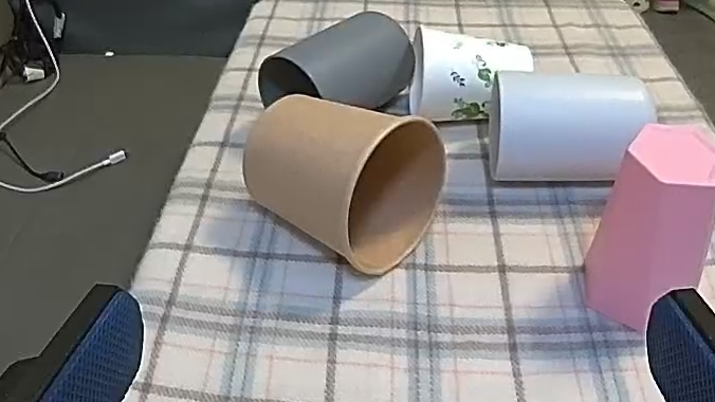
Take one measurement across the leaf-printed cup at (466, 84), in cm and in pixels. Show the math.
True span ~ 6.0 cm
Edges: (459, 122), (476, 38)
Span in the image = sqrt((476 - 459)**2 + (122 - 38)**2) = 86 px
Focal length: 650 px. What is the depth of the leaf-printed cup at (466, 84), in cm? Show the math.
Distance from the camera = focal length * true span / span in the image = 650 * 6.0 / 86 = 45.3 cm
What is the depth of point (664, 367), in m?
0.099
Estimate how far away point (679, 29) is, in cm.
170.1
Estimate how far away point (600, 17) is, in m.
0.627
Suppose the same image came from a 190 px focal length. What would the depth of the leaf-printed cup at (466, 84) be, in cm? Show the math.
Distance from the camera = focal length * true span / span in the image = 190 * 6.0 / 86 = 13.3 cm
